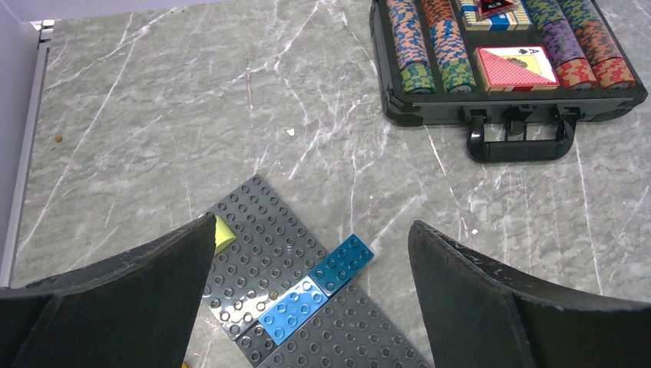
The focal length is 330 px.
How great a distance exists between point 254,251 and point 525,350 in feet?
1.032

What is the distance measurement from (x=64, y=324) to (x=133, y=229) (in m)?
0.357

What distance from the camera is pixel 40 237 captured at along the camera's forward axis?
371mm

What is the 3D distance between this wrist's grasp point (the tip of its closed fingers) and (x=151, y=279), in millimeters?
70

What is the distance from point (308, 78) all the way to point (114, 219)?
30.9 cm

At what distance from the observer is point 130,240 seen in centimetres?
37.3

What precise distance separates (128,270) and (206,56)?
471 mm

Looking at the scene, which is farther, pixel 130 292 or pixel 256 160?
pixel 256 160

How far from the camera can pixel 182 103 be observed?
45.1 centimetres

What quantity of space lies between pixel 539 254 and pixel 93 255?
0.507 m

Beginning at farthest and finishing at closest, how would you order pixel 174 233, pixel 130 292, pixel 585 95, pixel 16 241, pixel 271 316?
pixel 585 95 > pixel 16 241 > pixel 271 316 > pixel 174 233 > pixel 130 292

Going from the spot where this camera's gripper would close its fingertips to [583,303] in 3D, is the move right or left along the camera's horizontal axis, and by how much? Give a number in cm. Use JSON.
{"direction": "right", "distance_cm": 5.2}

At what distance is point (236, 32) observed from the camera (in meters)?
0.508

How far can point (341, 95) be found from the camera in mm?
466

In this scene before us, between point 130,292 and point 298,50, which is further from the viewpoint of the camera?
point 298,50

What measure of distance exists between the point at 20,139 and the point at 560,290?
59.4cm

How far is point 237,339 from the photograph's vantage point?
0.322 m

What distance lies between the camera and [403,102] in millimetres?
399

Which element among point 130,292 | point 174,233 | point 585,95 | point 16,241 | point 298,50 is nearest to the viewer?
point 130,292

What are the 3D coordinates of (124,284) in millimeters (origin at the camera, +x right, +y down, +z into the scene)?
(-50, 25, 83)

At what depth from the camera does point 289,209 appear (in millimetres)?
373

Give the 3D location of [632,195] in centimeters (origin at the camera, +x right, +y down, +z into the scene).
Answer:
(39.1, 1.1, 41.7)

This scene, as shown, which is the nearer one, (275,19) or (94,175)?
(94,175)

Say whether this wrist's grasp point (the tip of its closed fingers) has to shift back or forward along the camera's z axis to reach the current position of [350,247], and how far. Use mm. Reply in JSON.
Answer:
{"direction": "forward", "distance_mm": 195}

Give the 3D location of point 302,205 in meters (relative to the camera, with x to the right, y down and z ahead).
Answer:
(-0.027, 0.023, 0.396)

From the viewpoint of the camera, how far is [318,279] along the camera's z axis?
0.331 meters

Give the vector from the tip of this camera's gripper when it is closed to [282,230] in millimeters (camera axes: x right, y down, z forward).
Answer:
(-40, 31, 214)
